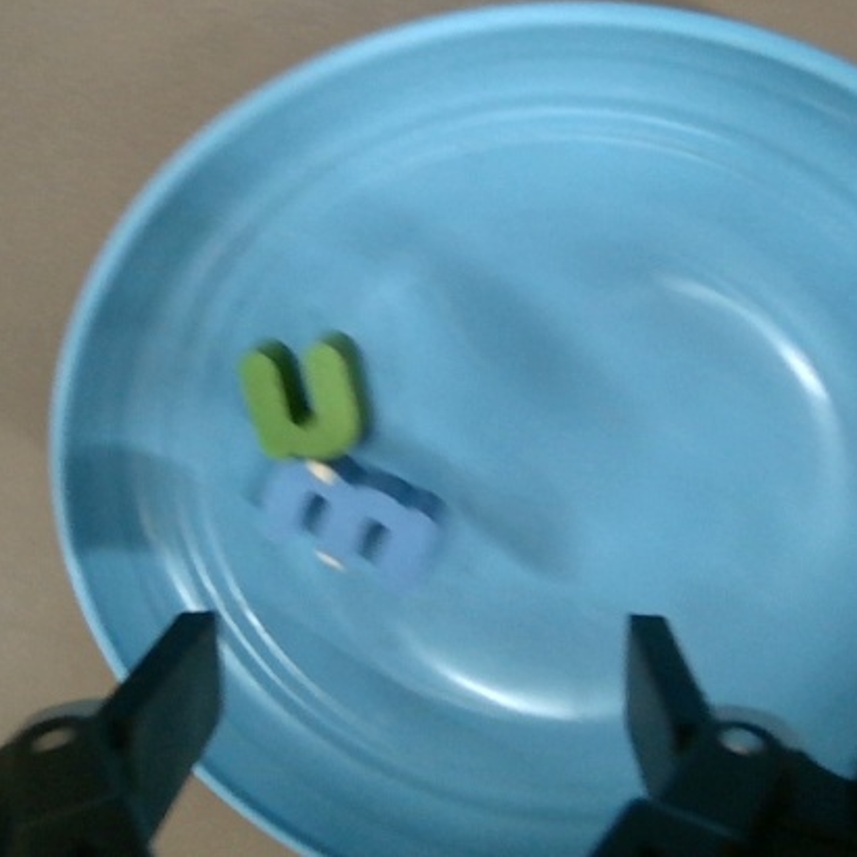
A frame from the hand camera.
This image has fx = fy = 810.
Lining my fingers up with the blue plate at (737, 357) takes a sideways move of 6.1 cm to the right.
